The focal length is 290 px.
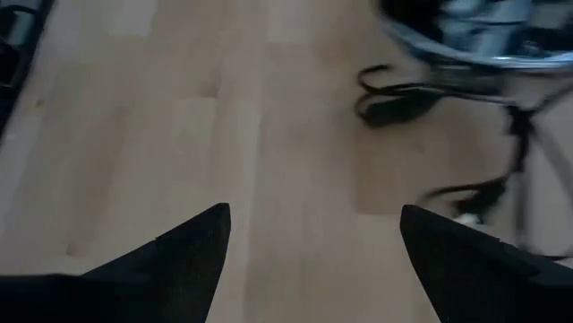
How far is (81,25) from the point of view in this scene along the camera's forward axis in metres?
0.318

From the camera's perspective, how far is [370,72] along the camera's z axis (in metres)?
0.283

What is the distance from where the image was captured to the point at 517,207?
23.6 cm

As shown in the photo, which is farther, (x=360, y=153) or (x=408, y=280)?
(x=360, y=153)

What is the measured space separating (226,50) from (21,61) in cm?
20.7

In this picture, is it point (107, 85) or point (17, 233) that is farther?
point (107, 85)

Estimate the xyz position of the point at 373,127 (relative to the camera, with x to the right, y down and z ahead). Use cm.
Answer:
(7.7, -3.2, 26.4)

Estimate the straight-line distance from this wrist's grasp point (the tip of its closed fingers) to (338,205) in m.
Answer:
0.139

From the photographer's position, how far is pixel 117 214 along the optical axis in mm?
250

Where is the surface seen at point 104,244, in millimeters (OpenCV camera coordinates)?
(-155, 68, 243)

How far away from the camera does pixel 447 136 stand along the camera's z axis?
25.8 centimetres

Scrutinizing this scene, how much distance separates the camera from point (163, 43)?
1.000 ft

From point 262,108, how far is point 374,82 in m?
0.110

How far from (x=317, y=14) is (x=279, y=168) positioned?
0.568 ft

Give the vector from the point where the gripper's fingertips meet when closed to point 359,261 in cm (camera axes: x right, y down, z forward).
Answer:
(4.5, 5.9, 12.0)

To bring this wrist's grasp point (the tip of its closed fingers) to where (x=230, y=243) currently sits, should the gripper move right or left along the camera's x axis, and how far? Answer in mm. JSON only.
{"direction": "left", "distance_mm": 58}

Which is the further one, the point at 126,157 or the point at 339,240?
the point at 126,157

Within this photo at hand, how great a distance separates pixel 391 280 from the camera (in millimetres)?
224

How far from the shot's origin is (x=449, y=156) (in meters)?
0.252

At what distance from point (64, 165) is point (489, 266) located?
32.4cm

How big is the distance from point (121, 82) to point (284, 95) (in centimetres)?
16.7

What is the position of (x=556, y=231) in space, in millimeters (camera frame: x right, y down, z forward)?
(212, 54, 229)

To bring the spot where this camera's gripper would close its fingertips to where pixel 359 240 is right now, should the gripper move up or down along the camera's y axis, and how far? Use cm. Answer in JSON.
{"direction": "down", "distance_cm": 4.3}

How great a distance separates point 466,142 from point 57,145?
376 mm

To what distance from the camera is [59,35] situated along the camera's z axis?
31.4cm
